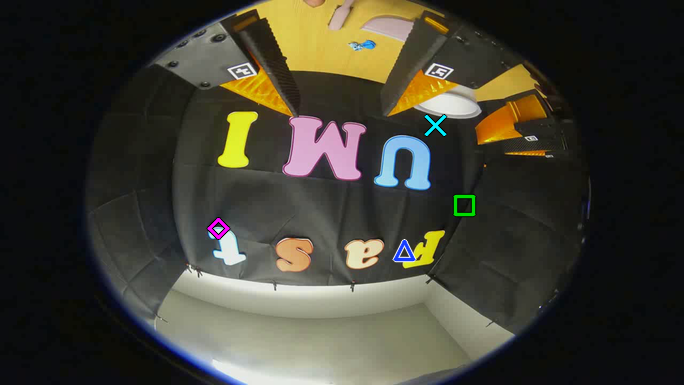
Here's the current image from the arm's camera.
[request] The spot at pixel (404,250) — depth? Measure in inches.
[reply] I'd say 36.4 inches.
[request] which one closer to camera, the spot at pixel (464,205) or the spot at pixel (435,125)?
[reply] That's the spot at pixel (435,125).
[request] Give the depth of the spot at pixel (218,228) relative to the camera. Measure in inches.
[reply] Estimated at 26.0 inches.
